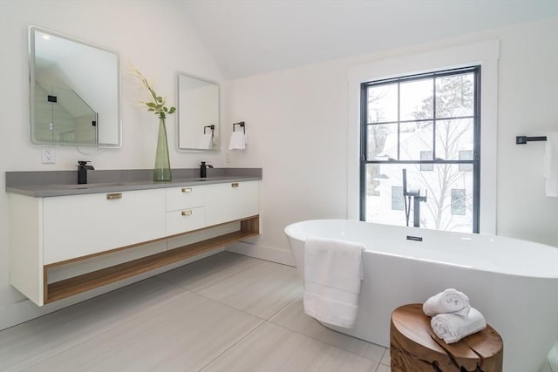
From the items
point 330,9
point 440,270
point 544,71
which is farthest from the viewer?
point 330,9

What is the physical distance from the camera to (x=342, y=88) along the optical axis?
289 cm

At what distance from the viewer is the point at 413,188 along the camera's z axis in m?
2.60

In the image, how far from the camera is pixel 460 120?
244cm

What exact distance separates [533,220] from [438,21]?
168 centimetres

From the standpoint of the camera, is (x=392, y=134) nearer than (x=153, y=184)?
No

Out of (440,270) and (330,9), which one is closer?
(440,270)

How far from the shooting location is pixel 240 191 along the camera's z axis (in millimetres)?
3215

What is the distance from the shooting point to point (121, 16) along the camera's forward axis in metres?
2.59

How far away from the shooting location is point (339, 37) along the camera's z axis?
2.72m

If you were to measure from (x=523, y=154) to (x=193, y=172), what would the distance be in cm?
304

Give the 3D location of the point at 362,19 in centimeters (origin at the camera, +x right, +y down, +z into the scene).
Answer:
(72, -143, 249)

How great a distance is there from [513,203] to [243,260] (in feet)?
8.66

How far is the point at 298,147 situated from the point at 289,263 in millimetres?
1308

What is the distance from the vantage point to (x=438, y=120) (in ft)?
8.29

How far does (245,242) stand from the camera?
365cm

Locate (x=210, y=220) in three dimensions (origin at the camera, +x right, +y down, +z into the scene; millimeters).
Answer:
(-672, 342, 2846)

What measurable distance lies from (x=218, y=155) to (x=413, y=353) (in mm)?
3005

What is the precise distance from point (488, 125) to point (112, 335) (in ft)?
10.2

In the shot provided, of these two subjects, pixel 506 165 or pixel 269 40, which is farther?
pixel 269 40

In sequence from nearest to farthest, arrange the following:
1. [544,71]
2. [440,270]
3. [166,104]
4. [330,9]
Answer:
[440,270]
[544,71]
[330,9]
[166,104]

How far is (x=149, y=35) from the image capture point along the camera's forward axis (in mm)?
2826

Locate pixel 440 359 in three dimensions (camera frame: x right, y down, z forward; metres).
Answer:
(0.61, 0.66, 1.10)
